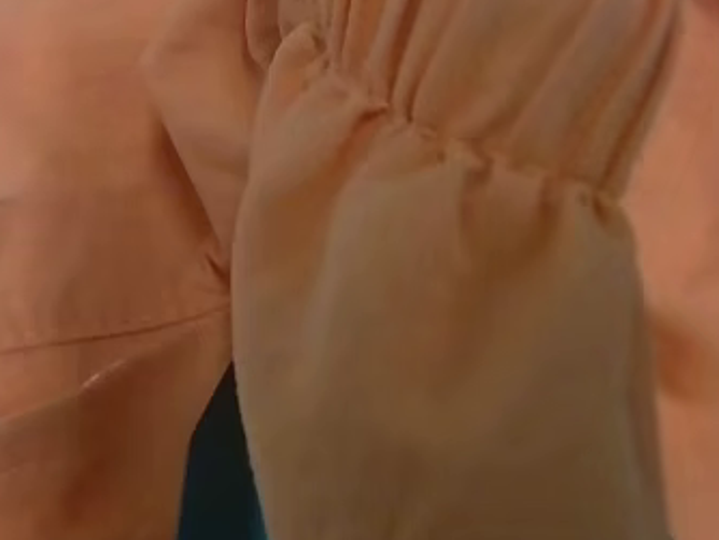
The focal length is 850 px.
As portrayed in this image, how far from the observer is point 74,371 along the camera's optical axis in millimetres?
89

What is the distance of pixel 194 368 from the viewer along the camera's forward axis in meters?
0.09

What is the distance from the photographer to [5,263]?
0.09 m

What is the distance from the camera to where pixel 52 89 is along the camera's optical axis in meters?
0.10

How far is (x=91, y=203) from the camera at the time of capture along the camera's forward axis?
0.09m

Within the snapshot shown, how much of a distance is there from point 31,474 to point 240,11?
0.06 m

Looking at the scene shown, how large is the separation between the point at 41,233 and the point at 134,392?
20 mm

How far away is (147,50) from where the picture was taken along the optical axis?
0.10 m

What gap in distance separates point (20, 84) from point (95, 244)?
0.93 inches

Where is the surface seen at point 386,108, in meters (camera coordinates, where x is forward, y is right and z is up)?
(0.065, 0.002, 0.012)

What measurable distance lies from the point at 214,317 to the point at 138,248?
12 millimetres

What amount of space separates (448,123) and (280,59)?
2.0cm

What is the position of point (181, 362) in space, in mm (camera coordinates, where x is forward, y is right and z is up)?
(92, -19, -10)

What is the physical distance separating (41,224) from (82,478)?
2.7 centimetres

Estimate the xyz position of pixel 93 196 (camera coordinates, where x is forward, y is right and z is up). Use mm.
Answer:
(94, -30, 8)

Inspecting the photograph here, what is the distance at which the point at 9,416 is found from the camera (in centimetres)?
8.7

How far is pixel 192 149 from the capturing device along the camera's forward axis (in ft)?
0.30

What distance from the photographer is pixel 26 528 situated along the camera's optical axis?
8.5 cm
